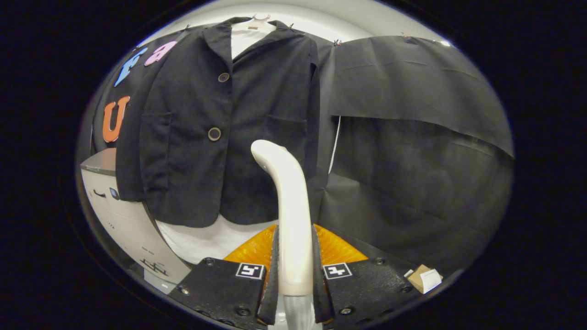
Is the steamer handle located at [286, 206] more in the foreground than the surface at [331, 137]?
yes

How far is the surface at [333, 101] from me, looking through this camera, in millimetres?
Somewhere near 754 millimetres.

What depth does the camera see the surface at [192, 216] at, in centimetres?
That's 21.3 centimetres.

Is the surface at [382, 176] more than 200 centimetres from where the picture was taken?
no

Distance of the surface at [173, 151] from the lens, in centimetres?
It's about 18.8 centimetres away.

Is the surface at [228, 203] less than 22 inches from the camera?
yes

